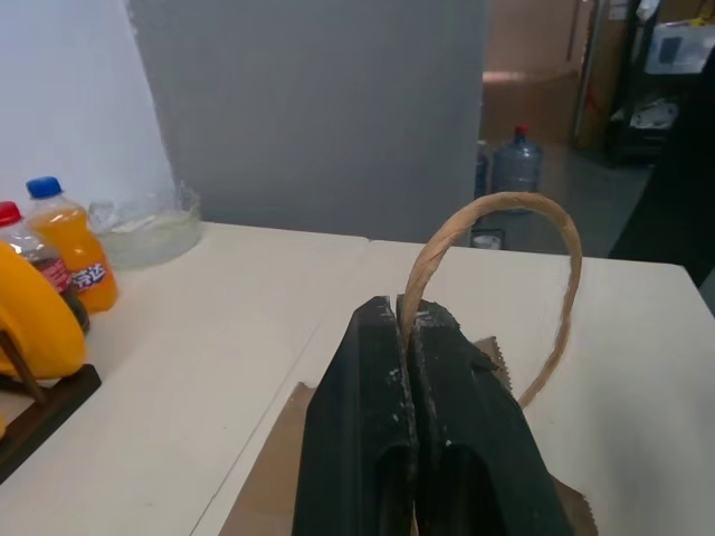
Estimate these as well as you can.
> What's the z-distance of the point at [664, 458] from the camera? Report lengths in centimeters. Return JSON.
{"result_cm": 30.8}
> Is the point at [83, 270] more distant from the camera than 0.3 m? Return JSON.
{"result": true}
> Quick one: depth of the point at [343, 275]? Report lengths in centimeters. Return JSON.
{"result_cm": 55.0}
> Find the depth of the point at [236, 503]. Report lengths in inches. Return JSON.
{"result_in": 11.5}
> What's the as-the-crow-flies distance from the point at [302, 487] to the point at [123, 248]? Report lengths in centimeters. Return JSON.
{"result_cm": 60.3}
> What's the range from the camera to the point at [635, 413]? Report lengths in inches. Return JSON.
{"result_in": 13.4}
